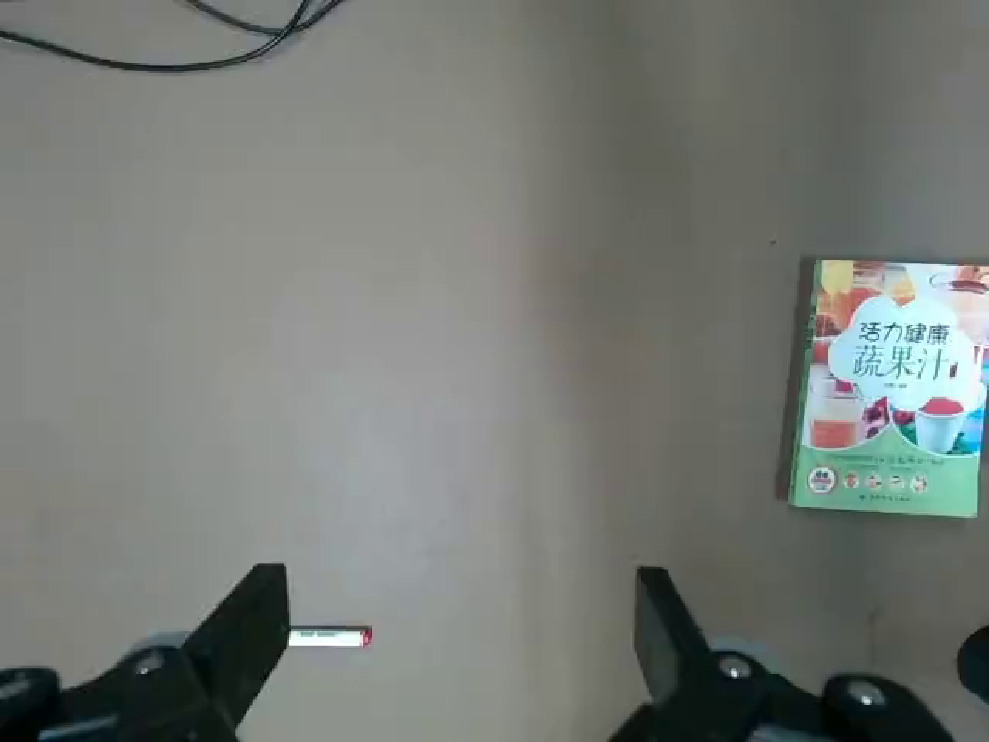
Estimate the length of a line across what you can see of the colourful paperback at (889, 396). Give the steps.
Physical size ≈ 23.8 cm
Opposite edges: (882, 512), (899, 264)
Size in pixels = √((899 - 882)² + (512 - 264)²) = 249 px
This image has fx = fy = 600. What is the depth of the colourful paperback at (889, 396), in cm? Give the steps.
Depth = focal length × physical size / size in pixels = 600 × 23.8 / 249 = 57.3 cm
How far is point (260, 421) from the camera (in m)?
0.58
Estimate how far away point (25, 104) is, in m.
0.54
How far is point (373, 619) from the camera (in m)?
0.61
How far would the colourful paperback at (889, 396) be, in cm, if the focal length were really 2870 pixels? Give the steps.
Depth = focal length × physical size / size in pixels = 2870 × 23.8 / 249 = 274.3 cm
